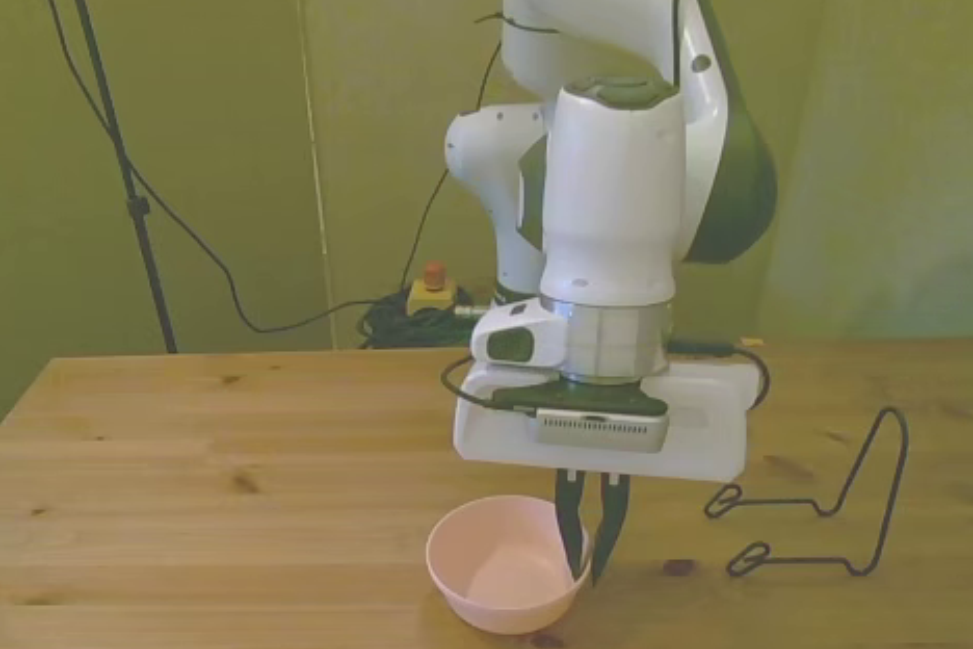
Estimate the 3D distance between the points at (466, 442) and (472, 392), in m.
0.04
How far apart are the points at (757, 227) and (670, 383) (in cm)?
13.3
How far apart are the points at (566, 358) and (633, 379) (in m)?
0.04
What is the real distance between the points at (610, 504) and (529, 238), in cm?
19.5
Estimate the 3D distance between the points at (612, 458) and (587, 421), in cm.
3.2
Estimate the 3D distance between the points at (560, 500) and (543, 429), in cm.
5.9
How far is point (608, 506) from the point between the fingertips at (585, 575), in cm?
6.8
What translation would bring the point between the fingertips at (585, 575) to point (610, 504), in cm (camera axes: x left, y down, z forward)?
-1.0, -5.8, -3.8
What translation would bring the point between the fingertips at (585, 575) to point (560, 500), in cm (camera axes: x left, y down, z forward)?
2.4, -6.0, -3.0
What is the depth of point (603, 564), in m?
0.60
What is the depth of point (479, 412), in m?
0.57
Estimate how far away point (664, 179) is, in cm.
47.8
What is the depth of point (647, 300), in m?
0.50
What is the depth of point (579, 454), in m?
0.57
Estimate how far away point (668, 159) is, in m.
0.48
